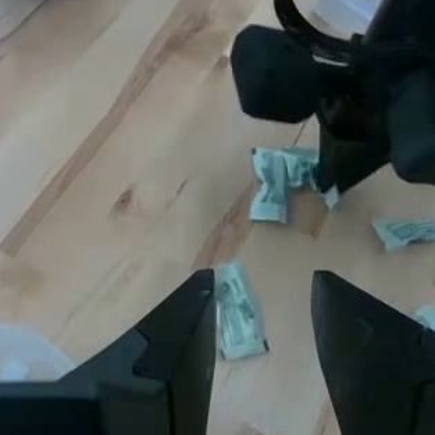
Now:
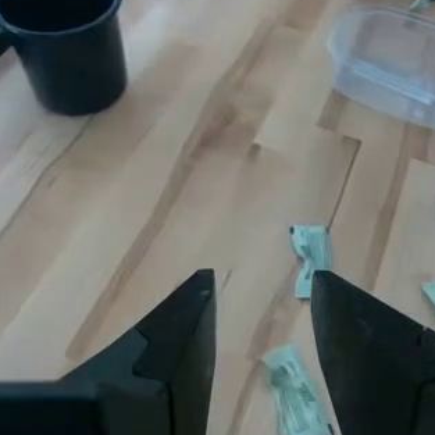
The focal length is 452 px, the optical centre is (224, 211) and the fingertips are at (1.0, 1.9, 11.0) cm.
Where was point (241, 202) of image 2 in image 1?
[203, 114]
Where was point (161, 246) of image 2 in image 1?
[115, 146]
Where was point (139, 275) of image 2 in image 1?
[88, 173]
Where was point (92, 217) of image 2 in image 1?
[41, 106]
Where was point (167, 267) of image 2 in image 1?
[120, 169]
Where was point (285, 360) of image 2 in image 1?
[230, 277]
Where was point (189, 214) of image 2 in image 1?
[147, 118]
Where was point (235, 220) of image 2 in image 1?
[195, 132]
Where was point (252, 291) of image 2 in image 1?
[204, 202]
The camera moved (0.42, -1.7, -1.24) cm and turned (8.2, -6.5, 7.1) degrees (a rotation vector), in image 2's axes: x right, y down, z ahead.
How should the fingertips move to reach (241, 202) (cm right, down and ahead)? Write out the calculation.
Match in image 1: (203, 114)
Lens distortion: small
With the camera's turn undone = (203, 114) rotated by (-8.2, 6.5, -7.1) degrees = (247, 180)
Parallax in y = 180 − 202 = -22 px
Pixels from centre = 180 − 211 = -31 px
Depth = (focal length × move down − pixels from centre × move ahead) / parallax = (452 × (-1.7) − (-31) × (-1.24)) / (-22) = (-768.4 − 38.44) / (-22) = -806.84 / (-22) = 36.7 cm
Right of the camera = (x − centre x) × depth / focal length = (241 − 224) × 36.7 / 452 = 1.4 cm
Down from the camera = (y − centre y) × depth / focal length = (202 − 211) × 36.7 / 452 = -0.7 cm
Offset = (right, down, depth) − fingertips = (1.4, -0.7, 36.7) − (1.0, 1.9, 11.0) = (0.4, -2.6, 25.7) cm
Would closing now pinch that exact spot? no
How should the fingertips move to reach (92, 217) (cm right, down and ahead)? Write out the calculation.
Match in image 1: (41, 106)
Lens distortion: small
With the camera's turn undone = (41, 106) rotated by (-8.2, 6.5, -7.1) degrees = (94, 194)
Parallax in y = 194 − 217 = -23 px
Pixels from centre = 194 − 211 = -17 px
Depth = (focal length × move down − pixels from centre × move ahead) / parallax = (452 × (-1.7) − (-17) × (-1.24)) / (-23) = (-768.4 − 21.08) / (-23) = -789.48 / (-23) = 34.3 cm
Right of the camera = (x − centre x) × depth / focal length = (92 − 224) × 34.3 / 452 = -10.0 cm
Down from the camera = (y − centre y) × depth / focal length = (217 − 211) × 34.3 / 452 = 0.5 cm
Offset = (right, down, depth) − fingertips = (-10.0, 0.5, 34.3) − (1.0, 1.9, 11.0) = (-11.0, -1.4, 23.3) cm
Would closing now pinch that exact spot? no
